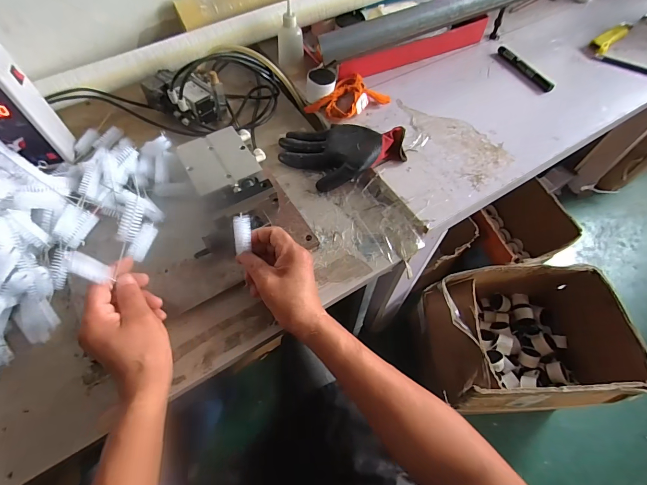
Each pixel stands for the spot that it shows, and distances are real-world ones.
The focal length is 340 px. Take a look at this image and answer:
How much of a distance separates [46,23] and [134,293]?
0.546 metres

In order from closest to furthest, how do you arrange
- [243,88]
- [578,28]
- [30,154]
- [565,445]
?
1. [30,154]
2. [243,88]
3. [578,28]
4. [565,445]

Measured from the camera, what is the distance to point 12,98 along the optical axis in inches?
18.38

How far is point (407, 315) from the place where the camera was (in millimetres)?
1153

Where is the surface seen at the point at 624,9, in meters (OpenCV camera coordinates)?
(0.751, -0.582, 0.842)

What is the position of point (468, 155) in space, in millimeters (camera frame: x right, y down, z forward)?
(244, -146, 573)

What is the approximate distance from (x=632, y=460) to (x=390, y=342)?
75.8cm

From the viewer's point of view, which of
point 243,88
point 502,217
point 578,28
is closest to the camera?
point 243,88

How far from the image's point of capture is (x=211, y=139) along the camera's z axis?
54.1 centimetres

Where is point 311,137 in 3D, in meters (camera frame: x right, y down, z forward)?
(-0.020, -0.180, 0.587)

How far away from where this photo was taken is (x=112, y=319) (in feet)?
1.121

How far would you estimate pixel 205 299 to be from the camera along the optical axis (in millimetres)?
458

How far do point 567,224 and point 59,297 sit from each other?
125.7 cm

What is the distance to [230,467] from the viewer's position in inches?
20.91

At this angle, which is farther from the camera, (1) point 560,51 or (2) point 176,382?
(1) point 560,51

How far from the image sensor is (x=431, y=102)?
684mm

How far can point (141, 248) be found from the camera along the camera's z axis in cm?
42.1

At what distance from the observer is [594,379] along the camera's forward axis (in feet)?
3.035

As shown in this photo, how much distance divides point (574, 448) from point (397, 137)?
1.083 m

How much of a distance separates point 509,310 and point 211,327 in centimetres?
97.4

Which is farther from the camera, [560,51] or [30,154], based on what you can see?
[560,51]

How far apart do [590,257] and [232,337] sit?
1470 millimetres
